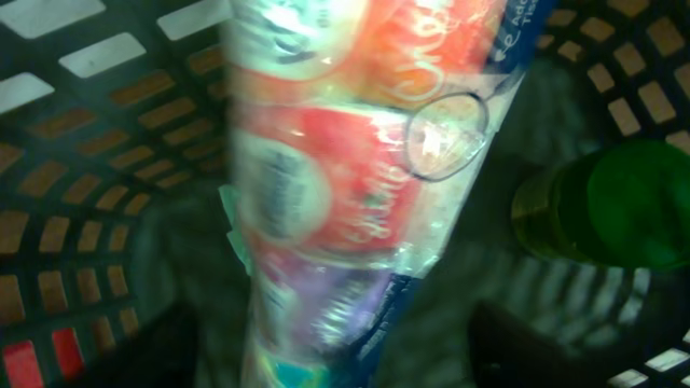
Query: Which direction and how far sideways to align the fingertips with the basket at (97, 119), in centimeters?
Result: left by 10.8 centimeters
Query: How far to go forward till I'm level with the basket at (97, 119), in centimeters?
Result: 8.1 centimeters
